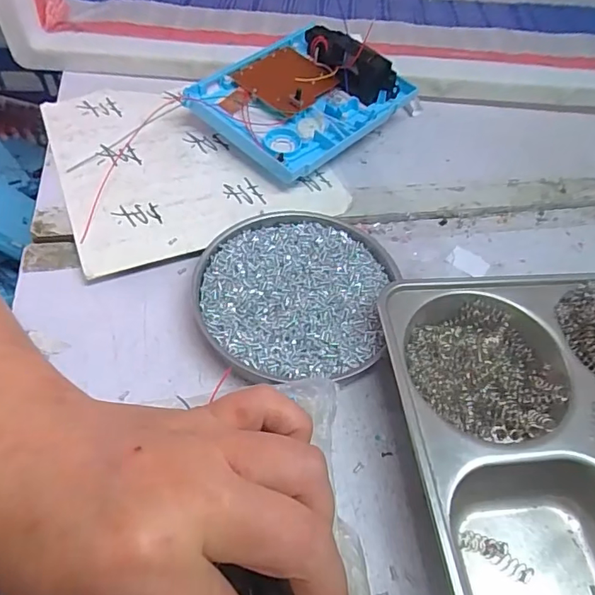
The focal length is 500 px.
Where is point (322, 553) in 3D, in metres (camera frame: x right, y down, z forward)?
(0.008, 0.080, 0.157)

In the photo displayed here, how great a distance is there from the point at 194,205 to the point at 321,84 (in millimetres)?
166

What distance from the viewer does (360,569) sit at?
0.23 metres

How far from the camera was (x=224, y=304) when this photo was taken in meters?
0.33

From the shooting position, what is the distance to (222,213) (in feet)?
1.28

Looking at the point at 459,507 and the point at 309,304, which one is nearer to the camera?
the point at 459,507

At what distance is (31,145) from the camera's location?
1113mm

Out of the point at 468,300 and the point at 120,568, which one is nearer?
the point at 120,568

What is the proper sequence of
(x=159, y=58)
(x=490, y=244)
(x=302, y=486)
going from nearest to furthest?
(x=302, y=486), (x=490, y=244), (x=159, y=58)

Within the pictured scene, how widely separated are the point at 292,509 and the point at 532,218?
35.2cm

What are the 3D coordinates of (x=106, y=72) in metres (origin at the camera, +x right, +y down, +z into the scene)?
(-0.189, -0.223, 0.499)

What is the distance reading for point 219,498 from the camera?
15.8 cm

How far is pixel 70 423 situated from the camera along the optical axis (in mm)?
180

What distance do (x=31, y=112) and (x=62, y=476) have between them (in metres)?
1.12

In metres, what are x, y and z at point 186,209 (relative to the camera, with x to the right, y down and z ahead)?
(-0.085, -0.068, 0.389)

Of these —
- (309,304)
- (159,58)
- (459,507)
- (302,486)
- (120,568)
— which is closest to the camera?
(120,568)

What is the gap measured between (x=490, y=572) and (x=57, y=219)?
35.9 centimetres

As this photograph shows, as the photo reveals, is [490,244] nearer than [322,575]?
No

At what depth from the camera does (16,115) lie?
1.07 metres

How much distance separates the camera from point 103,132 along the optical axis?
0.44 metres

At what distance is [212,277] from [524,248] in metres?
0.25

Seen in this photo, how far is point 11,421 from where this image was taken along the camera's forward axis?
180 mm

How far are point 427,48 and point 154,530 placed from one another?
520mm
